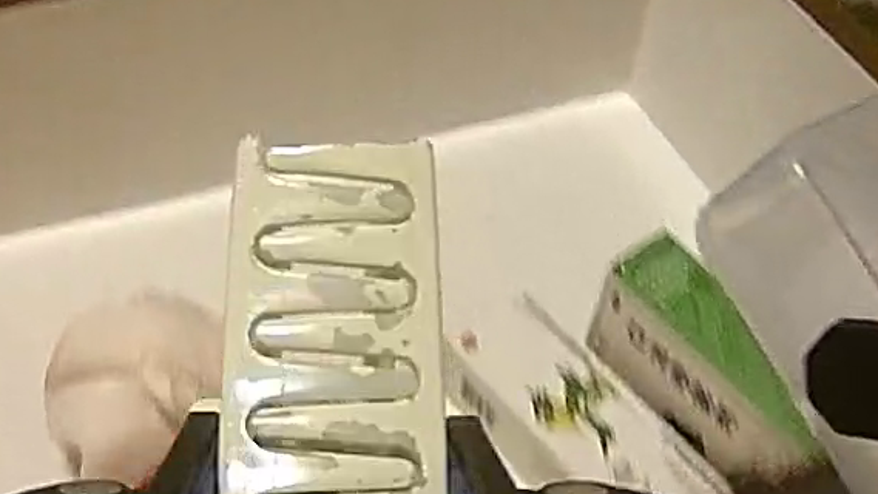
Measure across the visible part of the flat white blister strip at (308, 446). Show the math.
Actual span ≈ 2.6 cm
Edge pixels: (221, 448), (446, 443)
Span in pixels = sqrt((446 - 221)^2 + (448 - 443)^2) = 225 px
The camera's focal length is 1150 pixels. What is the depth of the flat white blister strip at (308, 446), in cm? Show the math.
Depth = focal length * actual span / span in pixels = 1150 * 2.6 / 225 = 13.3 cm
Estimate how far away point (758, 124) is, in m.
0.434
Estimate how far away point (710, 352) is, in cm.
34.1
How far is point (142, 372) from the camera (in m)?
0.326
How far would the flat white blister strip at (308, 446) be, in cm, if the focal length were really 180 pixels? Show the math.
Depth = focal length * actual span / span in pixels = 180 * 2.6 / 225 = 2.1 cm
